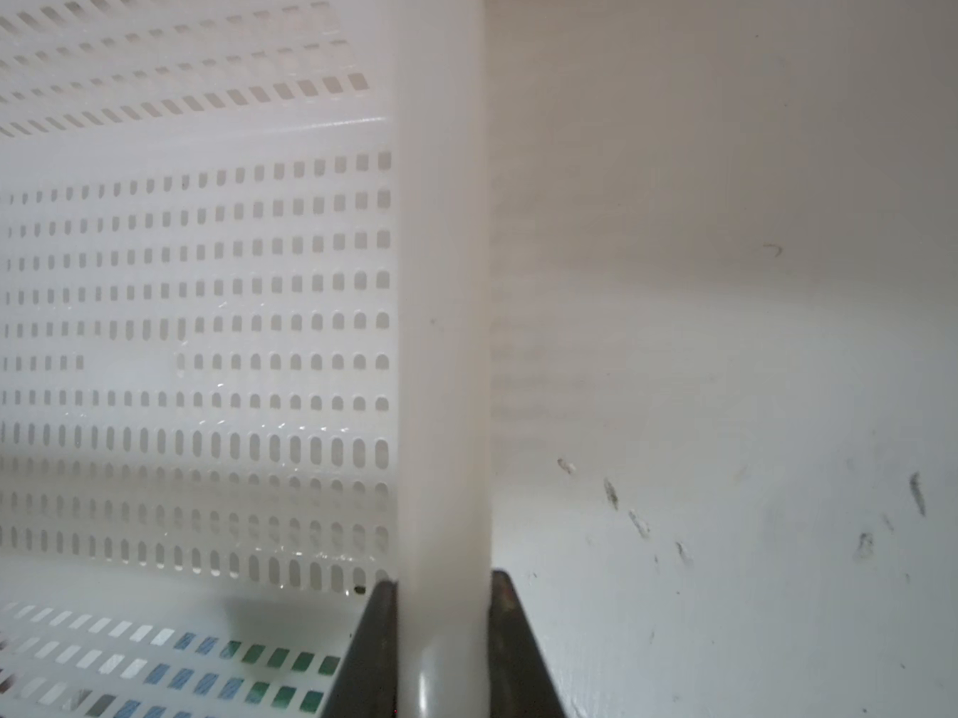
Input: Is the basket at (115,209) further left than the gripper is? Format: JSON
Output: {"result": true}
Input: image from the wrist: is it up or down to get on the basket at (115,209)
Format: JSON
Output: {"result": "up"}
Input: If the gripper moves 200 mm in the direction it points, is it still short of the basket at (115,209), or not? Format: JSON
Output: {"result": false}
